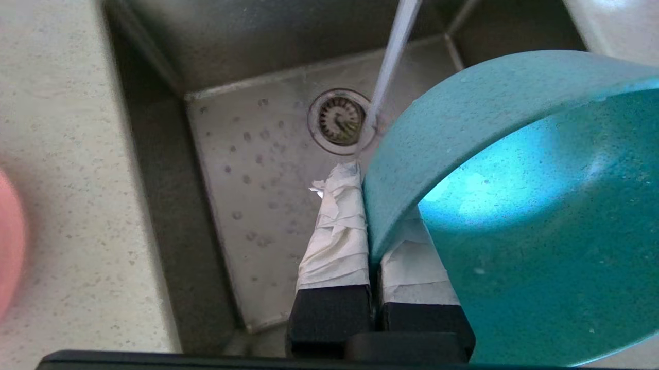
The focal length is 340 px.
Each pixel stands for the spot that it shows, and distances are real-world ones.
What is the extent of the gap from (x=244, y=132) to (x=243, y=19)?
170 millimetres

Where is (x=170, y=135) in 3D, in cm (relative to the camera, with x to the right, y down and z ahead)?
(-20.3, -6.9, 42.3)

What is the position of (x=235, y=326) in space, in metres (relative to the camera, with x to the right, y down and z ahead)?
(-0.128, 0.183, 0.447)

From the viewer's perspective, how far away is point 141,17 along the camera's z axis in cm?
36.9

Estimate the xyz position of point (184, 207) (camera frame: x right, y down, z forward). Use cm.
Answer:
(-17.3, 2.1, 39.4)

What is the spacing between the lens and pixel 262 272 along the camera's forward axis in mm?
490

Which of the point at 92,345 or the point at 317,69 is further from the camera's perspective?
the point at 317,69

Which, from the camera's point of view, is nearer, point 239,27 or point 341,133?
point 239,27

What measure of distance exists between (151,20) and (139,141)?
0.524ft

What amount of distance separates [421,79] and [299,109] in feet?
0.72

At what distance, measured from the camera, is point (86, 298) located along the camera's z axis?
0.858 feet

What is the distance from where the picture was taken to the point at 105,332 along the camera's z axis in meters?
0.26

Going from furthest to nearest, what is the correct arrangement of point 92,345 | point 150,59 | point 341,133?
point 341,133, point 150,59, point 92,345

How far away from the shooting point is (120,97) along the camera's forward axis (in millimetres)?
305

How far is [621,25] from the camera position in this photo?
380 mm

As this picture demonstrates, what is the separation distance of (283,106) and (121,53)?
0.835ft

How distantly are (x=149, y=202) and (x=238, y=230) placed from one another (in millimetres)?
209

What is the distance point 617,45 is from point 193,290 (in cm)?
53.6

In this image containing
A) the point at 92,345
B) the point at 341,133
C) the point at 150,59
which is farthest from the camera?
the point at 341,133

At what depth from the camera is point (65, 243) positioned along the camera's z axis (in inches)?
10.57

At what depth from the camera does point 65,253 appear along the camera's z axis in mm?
267

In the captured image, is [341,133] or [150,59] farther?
[341,133]

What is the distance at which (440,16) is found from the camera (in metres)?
0.55
